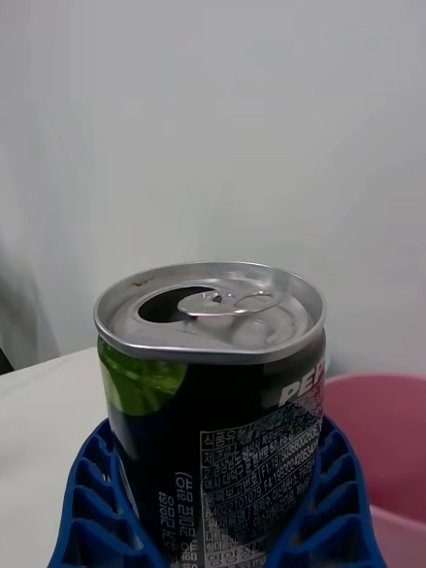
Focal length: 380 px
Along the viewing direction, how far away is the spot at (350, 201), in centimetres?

about 37.2 centimeters

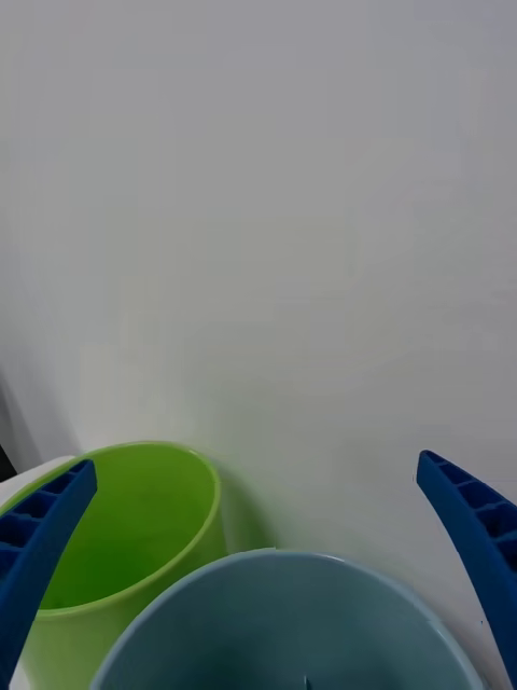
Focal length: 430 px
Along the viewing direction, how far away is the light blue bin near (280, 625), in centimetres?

about 24.9 centimeters

